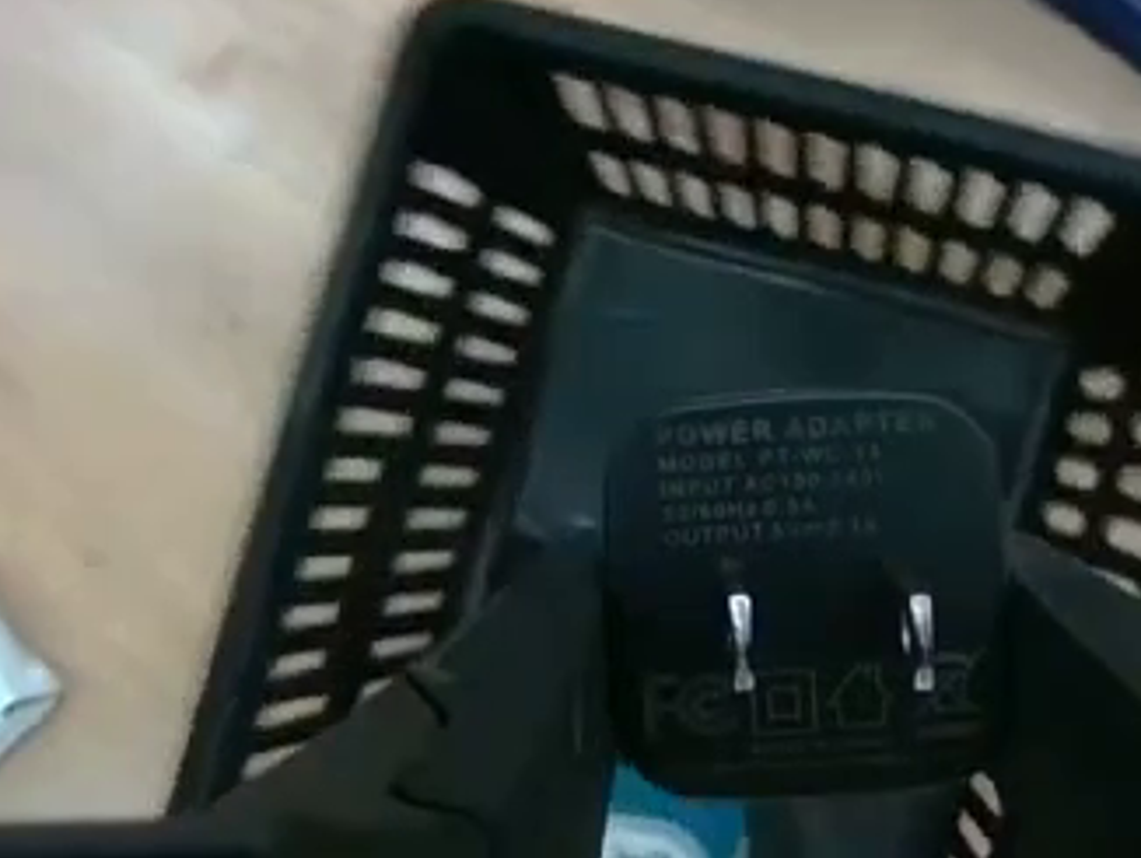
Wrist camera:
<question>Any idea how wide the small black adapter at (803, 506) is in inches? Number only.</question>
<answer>1.2</answer>
